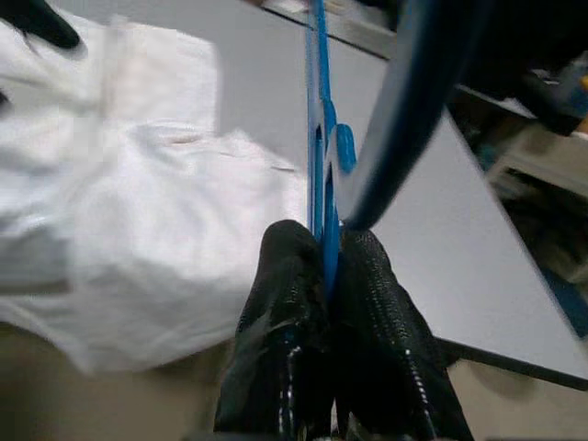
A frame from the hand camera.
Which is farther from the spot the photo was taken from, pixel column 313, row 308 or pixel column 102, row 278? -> pixel column 102, row 278
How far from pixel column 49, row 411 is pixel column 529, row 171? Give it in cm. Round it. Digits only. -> 127
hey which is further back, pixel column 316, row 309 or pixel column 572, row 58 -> pixel column 572, row 58
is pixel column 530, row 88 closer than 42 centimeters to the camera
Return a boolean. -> False
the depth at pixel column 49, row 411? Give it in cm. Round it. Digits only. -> 81
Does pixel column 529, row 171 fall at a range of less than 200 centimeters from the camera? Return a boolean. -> True
